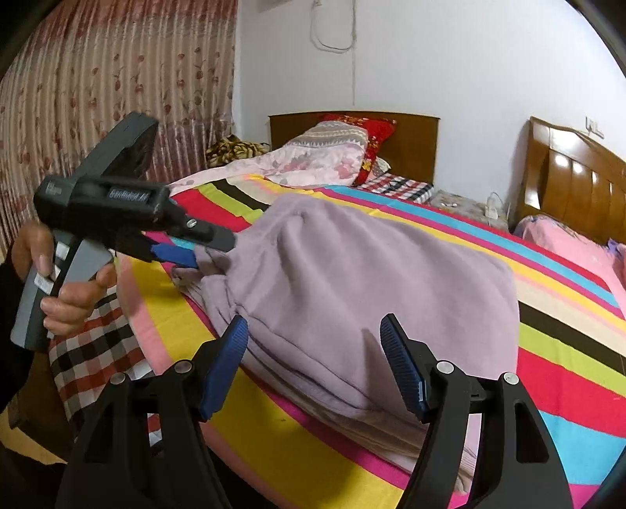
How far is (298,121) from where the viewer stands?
1.801m

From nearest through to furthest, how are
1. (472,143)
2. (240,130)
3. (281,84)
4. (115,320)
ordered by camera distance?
1. (115,320)
2. (472,143)
3. (281,84)
4. (240,130)

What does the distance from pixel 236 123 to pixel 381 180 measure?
1763mm

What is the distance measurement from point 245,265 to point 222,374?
0.471 feet

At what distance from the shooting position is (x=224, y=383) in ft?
0.254

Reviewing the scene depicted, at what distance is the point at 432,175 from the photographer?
1396mm

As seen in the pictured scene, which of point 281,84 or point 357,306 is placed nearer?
point 357,306

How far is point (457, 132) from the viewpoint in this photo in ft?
3.862

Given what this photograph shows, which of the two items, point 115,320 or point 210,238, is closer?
point 210,238

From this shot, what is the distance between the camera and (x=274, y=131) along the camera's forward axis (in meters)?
2.007

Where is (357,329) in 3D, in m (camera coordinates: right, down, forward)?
(0.027, 0.043, 0.147)

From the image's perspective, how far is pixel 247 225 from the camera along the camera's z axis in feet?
1.326

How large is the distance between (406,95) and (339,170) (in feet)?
2.690

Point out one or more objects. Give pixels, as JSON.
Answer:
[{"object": "checked sheet", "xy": [90, 352]}, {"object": "blanket", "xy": [567, 352]}, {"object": "flowered curtain", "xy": [98, 98]}, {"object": "wooden headboard", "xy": [575, 180]}]

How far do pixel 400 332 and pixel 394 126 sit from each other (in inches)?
65.38

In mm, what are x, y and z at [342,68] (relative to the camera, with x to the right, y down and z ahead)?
(213, -1460, 1401)

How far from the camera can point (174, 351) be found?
0.182 meters

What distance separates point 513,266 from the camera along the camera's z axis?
0.297m
